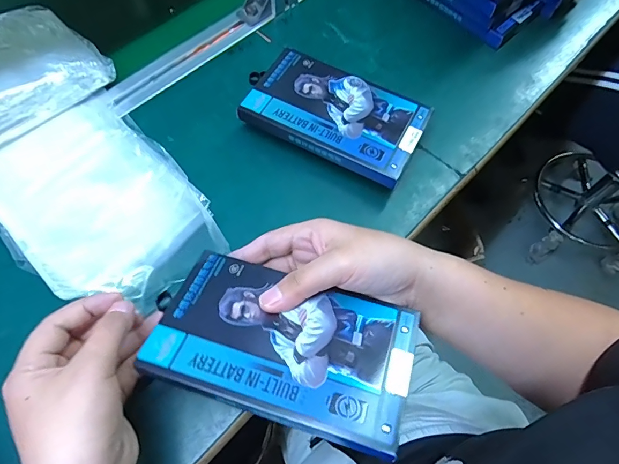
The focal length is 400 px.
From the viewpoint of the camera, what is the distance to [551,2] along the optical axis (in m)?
0.491

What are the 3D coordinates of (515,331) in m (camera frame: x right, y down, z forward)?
(0.146, 0.071, 0.283)

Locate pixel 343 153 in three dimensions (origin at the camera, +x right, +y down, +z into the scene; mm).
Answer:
(31, -71, 368)

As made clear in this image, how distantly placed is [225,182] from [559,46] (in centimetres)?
44.1

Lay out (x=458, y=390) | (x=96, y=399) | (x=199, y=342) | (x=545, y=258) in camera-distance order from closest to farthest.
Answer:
(x=96, y=399) < (x=199, y=342) < (x=458, y=390) < (x=545, y=258)

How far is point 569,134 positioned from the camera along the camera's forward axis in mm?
895

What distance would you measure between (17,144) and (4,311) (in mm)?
162

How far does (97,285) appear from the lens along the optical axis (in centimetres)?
32.3

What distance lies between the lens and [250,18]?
48.5cm

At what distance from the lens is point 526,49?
49.3cm

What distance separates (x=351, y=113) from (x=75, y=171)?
26.2 centimetres

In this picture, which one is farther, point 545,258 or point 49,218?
point 545,258

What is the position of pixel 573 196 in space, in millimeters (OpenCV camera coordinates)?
(763, -101, 1156)

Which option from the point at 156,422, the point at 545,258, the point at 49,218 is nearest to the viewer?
the point at 156,422

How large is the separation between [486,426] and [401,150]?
26.3 centimetres

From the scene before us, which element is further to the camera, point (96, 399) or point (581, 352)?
point (581, 352)

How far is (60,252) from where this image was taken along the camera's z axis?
0.335m

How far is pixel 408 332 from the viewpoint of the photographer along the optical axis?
0.265m

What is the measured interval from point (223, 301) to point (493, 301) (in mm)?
188

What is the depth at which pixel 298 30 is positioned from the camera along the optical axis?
48.1 centimetres

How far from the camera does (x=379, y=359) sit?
0.252 m

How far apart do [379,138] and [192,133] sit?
18.6 centimetres

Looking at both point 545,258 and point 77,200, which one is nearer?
point 77,200
